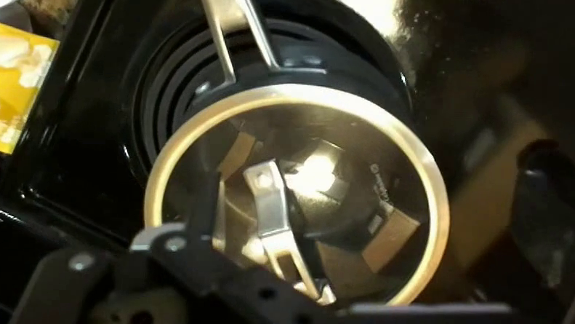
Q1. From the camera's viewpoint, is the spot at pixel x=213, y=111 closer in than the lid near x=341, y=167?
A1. yes

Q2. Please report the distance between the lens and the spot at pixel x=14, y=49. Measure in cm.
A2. 41.1

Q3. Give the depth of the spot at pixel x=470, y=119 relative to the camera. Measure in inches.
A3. 16.3

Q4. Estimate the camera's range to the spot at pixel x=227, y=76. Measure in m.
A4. 0.298

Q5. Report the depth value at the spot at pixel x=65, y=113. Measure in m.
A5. 0.431

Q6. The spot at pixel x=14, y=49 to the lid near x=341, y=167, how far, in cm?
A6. 27.4

